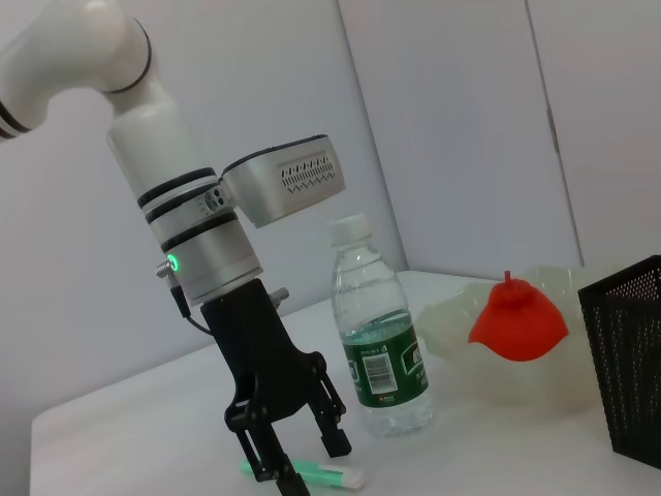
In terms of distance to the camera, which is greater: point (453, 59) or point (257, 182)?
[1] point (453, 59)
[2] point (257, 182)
[1] point (453, 59)
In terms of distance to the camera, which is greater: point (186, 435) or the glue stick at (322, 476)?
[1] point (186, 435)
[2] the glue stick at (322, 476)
[1] point (186, 435)
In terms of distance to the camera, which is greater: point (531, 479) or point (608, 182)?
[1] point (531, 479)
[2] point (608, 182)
[2] point (608, 182)
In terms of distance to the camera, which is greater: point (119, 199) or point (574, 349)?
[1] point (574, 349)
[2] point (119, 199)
[2] point (119, 199)
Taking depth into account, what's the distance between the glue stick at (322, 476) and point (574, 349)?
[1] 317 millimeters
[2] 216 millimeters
[2] 216 millimeters
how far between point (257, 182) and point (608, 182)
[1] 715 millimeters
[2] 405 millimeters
[2] 405 millimeters
